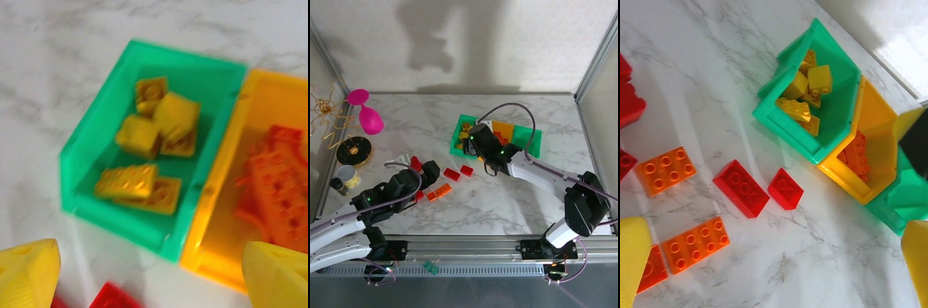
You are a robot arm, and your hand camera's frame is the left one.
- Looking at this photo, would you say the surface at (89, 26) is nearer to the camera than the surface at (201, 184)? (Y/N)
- N
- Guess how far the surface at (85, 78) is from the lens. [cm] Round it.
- 35 centimeters
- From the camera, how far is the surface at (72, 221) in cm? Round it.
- 27 centimeters
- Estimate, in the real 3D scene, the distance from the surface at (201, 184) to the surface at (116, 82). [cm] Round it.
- 13 centimeters
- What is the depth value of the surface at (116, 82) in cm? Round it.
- 24 centimeters
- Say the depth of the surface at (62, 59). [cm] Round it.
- 37 centimeters
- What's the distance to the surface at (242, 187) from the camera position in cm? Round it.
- 25 centimeters
